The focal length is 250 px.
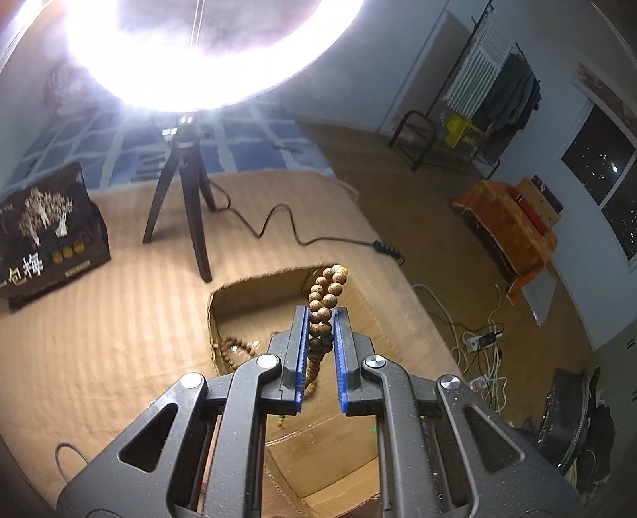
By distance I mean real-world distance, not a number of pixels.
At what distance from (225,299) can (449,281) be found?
1008mm

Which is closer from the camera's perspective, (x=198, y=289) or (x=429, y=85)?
(x=198, y=289)

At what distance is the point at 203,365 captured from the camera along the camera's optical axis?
0.233 metres

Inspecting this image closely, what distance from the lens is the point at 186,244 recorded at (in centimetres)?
32.5

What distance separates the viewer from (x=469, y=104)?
1389 millimetres

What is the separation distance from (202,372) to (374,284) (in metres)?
0.287

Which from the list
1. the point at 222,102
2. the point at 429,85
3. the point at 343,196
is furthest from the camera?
the point at 429,85

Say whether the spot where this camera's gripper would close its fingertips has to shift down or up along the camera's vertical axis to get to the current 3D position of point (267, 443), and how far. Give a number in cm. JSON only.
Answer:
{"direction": "down", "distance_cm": 16.9}

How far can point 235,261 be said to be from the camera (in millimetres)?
336

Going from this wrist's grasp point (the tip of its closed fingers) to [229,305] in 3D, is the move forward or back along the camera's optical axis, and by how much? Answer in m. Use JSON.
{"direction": "forward", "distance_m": 0.132}

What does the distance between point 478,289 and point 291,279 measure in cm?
112.1

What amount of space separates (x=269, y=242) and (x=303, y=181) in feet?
0.635

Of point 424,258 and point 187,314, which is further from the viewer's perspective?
point 424,258

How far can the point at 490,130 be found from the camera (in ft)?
5.385

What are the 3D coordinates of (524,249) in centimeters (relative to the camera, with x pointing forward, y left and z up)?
(105.6, -120.3, 0.7)

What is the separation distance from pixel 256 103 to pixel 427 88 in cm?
167.8

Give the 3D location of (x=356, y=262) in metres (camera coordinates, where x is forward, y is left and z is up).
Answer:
(0.411, -0.063, -0.021)

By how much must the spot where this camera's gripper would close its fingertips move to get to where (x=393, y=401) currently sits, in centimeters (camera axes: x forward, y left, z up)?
(-7.3, -2.1, -0.7)

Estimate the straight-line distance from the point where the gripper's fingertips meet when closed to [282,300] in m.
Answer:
0.191

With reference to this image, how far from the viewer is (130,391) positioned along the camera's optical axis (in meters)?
0.177

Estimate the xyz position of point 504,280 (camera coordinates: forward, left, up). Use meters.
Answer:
(1.186, -1.149, -0.187)

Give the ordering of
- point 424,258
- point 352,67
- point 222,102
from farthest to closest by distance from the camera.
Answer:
1. point 352,67
2. point 424,258
3. point 222,102

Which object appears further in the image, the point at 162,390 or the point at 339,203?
the point at 339,203

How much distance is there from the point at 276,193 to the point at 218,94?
285 mm

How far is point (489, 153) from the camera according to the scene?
1.822m

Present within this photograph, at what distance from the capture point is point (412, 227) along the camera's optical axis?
1.149m

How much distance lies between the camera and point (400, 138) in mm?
2003
